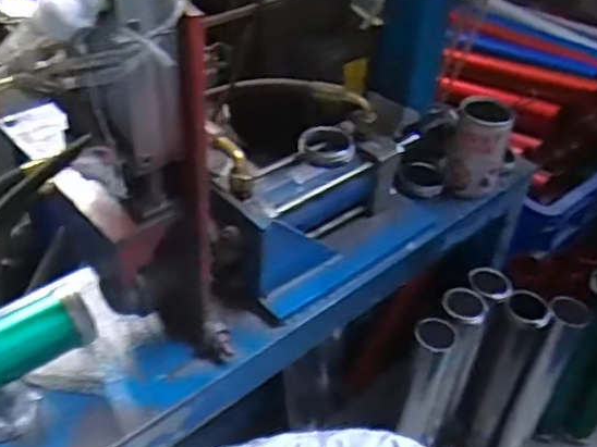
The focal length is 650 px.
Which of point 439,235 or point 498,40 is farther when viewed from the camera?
point 498,40

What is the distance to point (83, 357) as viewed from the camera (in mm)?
583

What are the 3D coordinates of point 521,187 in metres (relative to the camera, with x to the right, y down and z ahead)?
(0.301, -0.049, 0.877)

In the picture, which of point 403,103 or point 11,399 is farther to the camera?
point 403,103

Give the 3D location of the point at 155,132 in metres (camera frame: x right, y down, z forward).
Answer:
(-0.101, -0.064, 0.453)

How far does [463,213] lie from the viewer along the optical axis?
78.4 centimetres

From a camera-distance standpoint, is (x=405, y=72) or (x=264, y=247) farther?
(x=405, y=72)

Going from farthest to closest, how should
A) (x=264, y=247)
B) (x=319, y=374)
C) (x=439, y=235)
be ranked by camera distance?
(x=319, y=374) > (x=439, y=235) > (x=264, y=247)

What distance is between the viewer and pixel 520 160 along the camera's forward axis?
2.852 ft

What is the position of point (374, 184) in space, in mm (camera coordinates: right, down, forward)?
(84, -44, 719)

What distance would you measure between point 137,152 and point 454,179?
45.6 centimetres

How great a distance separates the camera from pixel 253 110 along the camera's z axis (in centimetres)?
92.1

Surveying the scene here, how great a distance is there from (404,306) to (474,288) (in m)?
0.18

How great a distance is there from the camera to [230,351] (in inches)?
23.32

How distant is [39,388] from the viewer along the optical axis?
21.77 inches

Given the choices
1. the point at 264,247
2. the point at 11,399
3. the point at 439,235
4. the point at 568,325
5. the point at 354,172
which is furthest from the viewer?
the point at 568,325

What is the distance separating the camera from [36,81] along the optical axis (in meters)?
0.48

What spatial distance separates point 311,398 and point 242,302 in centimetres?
40.1

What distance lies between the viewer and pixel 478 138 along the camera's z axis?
2.518 ft

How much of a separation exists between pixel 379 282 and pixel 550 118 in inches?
19.95

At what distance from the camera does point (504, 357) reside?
91.0 centimetres

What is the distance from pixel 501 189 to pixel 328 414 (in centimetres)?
44.2

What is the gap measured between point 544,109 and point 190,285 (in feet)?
2.32
